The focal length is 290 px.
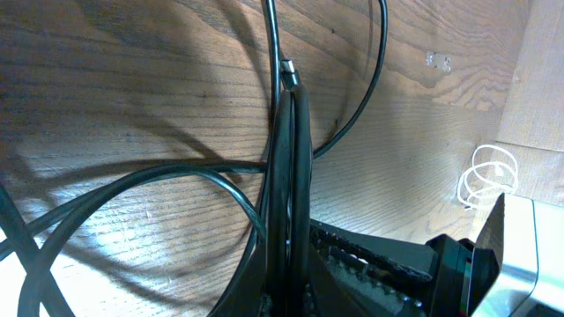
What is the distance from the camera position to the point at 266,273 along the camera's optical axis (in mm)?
70

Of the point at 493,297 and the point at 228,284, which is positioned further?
the point at 228,284

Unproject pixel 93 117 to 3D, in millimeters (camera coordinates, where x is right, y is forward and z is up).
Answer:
(-72, 107, 16)

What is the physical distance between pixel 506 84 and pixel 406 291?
2.285ft

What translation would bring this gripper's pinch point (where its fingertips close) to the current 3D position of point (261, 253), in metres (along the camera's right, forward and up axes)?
(-0.005, -0.014, 0.007)

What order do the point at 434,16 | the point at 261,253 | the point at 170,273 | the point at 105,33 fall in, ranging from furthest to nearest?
1. the point at 434,16
2. the point at 170,273
3. the point at 105,33
4. the point at 261,253

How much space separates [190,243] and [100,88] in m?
0.086

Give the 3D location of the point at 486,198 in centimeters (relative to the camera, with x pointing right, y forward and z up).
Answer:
(46.8, 65.8, -9.2)

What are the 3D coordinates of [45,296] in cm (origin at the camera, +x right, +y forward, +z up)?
(-8.8, 10.5, -5.1)

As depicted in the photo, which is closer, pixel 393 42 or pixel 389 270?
pixel 389 270

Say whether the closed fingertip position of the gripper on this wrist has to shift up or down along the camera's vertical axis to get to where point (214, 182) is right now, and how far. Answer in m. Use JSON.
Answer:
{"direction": "up", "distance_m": 0.021}

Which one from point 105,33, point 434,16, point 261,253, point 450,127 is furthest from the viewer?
point 450,127

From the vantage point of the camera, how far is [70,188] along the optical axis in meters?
0.107

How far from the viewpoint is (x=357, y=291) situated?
139 mm

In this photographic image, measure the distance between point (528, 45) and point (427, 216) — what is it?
0.521 m

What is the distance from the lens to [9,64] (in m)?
0.088

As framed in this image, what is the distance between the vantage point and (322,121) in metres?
0.205

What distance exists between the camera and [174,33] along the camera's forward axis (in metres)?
0.120

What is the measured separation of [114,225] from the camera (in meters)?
0.122

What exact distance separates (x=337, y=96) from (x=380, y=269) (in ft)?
0.396

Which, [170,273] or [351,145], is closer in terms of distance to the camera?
[170,273]

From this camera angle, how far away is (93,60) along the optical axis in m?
0.103

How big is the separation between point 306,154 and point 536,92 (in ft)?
2.674

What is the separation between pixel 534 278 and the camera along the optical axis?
83mm

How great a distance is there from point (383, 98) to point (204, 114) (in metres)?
0.180

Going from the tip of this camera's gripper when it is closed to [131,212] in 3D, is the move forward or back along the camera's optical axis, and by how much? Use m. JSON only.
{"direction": "forward", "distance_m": 0.030}

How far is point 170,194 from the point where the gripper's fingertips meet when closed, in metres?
0.069
